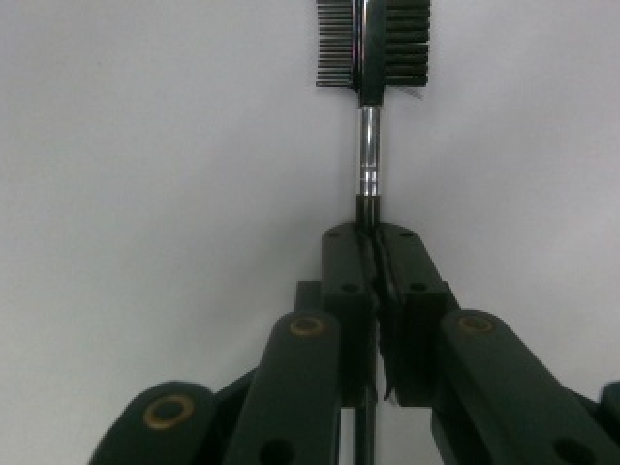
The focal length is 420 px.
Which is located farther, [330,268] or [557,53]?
[557,53]

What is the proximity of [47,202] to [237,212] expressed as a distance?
44mm

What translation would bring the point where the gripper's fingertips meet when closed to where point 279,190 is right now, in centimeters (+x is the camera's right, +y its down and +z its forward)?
(-2.2, -1.8, -1.0)

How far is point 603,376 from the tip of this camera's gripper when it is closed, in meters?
0.08

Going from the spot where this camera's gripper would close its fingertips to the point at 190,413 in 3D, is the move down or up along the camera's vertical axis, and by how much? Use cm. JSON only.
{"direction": "down", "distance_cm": 1.6}

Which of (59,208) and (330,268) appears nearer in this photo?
(330,268)

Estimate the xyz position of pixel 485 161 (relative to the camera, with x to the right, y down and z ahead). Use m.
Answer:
(0.044, -0.018, 0.103)

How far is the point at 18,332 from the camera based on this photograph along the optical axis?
0.11m

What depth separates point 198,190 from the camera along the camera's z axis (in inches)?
4.02

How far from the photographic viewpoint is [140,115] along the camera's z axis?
0.323ft

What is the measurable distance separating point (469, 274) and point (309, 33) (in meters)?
0.07

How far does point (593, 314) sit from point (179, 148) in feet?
0.39

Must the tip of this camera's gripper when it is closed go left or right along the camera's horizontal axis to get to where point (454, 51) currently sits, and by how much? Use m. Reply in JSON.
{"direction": "right", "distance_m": 0.020}

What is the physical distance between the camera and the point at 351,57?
0.08 meters

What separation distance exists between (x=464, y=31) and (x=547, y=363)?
9.1 cm

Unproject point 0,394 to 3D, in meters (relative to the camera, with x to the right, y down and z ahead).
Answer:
(-0.079, 0.041, 0.110)

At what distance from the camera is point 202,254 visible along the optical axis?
0.10 meters

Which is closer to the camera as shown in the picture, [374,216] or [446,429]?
[446,429]

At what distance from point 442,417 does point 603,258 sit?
7.1 centimetres

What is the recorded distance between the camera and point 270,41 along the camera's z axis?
9.6cm

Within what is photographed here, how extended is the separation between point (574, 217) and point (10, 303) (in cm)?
14.4

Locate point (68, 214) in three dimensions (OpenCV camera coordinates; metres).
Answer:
(-0.057, -0.004, 0.102)

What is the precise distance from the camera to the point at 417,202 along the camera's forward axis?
10.4 cm

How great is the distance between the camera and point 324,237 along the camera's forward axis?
0.296ft

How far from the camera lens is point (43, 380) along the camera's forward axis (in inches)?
4.32
